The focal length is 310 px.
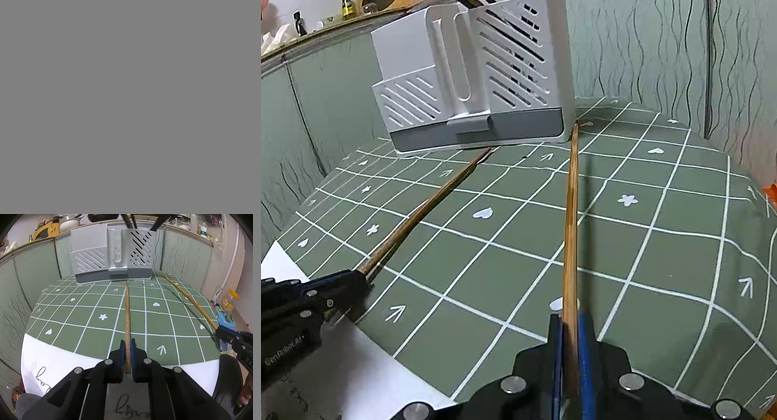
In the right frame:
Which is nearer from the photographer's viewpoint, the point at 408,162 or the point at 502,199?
the point at 502,199

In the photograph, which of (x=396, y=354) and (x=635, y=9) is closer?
(x=396, y=354)

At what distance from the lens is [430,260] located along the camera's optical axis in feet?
0.69

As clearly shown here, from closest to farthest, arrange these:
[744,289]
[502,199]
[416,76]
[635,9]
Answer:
[744,289] → [502,199] → [416,76] → [635,9]

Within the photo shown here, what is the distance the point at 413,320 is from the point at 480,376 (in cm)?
6.0

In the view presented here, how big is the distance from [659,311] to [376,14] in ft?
3.57

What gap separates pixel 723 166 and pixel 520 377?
25.6 centimetres

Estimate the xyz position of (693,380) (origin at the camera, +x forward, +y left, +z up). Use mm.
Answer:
(119, -84, -83)

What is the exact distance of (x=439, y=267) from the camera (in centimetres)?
20.2

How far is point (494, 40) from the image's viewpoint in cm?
28.4

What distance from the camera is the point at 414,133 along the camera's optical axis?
0.38 metres

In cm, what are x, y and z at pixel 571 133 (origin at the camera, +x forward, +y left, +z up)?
(34.2, -5.7, 8.7)

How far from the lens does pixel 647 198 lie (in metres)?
0.22

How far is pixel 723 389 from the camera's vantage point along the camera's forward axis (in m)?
0.13

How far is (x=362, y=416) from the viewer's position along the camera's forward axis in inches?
4.63

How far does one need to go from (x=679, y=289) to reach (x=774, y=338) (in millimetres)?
83

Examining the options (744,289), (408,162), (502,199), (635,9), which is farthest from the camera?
(635,9)

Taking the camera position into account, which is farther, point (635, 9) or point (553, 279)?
point (635, 9)

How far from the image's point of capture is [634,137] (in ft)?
1.05

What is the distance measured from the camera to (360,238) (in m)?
0.26

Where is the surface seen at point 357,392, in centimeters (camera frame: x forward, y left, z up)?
(13.1, 9.2, -9.2)

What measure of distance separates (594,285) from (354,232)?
228 millimetres

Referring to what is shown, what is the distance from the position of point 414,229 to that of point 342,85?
2.610 feet
